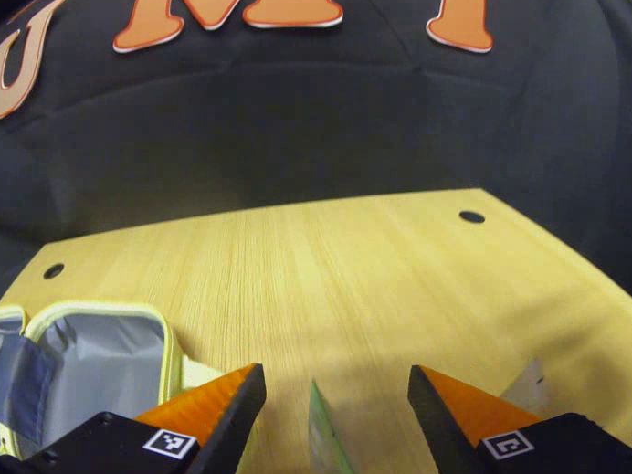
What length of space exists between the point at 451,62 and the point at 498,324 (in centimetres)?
56.8

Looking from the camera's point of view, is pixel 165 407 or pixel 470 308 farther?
pixel 470 308

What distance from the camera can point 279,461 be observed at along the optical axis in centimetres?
17.2

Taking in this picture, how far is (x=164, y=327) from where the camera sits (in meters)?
0.229

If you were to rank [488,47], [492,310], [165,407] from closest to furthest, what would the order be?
[165,407]
[492,310]
[488,47]

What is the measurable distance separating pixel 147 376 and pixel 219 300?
15.4 cm

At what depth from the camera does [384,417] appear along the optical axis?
0.682 feet

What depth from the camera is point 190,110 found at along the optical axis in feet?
1.482

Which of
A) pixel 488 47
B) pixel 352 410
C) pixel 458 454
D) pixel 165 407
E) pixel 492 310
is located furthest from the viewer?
pixel 488 47

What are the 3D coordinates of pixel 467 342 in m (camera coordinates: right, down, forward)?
(0.168, 0.133, 0.275)

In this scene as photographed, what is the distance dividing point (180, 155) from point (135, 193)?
0.137 meters

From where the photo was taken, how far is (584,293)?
30.7cm

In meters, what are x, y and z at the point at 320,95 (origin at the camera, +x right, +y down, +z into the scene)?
(0.003, -0.297, 0.483)

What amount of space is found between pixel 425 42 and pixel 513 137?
363 mm

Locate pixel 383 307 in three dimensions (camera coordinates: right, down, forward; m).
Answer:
(0.081, 0.097, 0.340)

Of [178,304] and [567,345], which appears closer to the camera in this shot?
[567,345]

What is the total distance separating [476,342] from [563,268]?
0.908 ft

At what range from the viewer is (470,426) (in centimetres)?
7.0

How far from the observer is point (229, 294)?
0.377 meters

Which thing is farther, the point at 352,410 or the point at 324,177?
the point at 324,177

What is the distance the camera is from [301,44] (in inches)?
16.22

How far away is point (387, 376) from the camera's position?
9.83 inches

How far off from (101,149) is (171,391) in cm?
52.3
